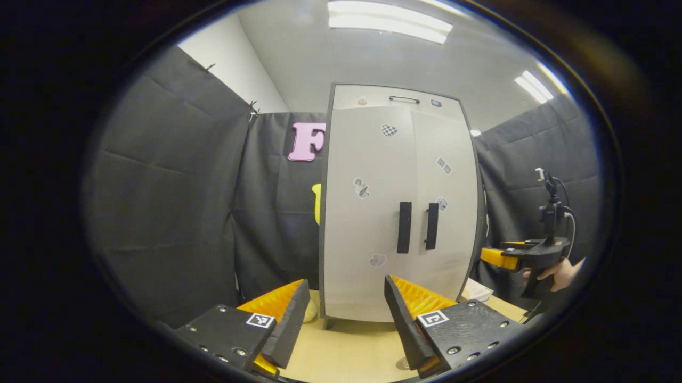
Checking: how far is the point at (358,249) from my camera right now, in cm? Approximately 39.0 cm
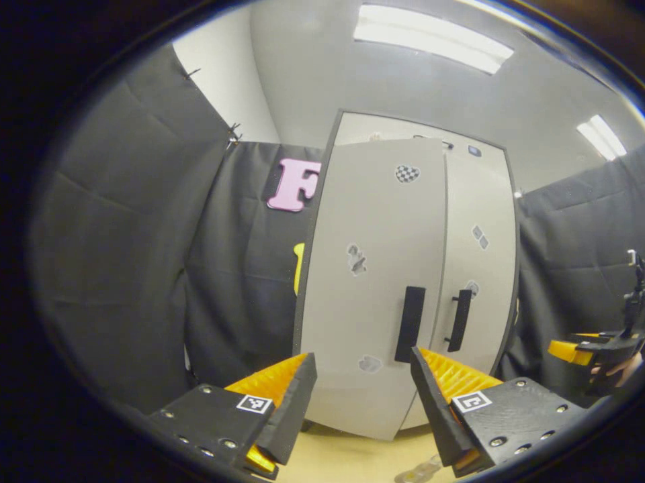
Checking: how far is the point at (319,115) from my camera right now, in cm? Approximately 208.5 cm
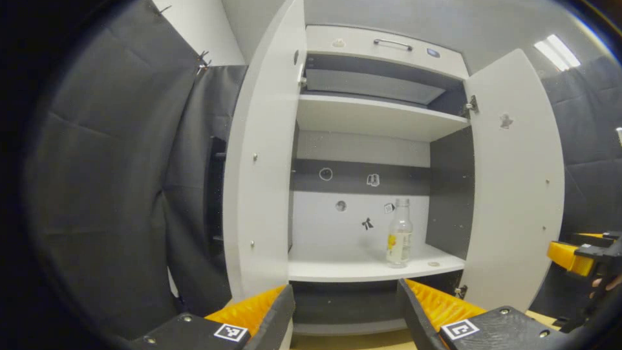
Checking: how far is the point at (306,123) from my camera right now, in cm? Approximately 66.7 cm
